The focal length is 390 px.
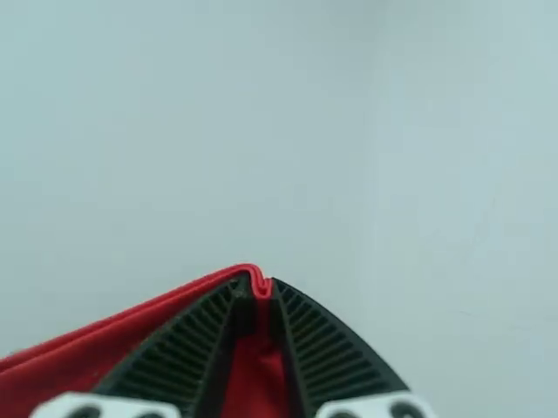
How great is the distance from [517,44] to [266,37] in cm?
30.7

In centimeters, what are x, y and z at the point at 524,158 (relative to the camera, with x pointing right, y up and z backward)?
(27.0, 5.9, -45.1)

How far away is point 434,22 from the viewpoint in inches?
19.75

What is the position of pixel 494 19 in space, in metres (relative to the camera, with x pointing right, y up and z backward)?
(0.258, 0.237, -0.492)

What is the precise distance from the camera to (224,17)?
470 mm

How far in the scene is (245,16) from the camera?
47.6 centimetres

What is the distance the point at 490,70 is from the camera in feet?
1.572

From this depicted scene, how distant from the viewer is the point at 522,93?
1.538ft

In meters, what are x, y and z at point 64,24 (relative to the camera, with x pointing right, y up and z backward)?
(-0.244, 0.202, -0.430)

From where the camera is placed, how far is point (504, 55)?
48.1cm

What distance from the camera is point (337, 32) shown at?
19.26 inches

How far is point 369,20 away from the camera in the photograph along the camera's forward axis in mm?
498

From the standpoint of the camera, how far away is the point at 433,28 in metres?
0.500
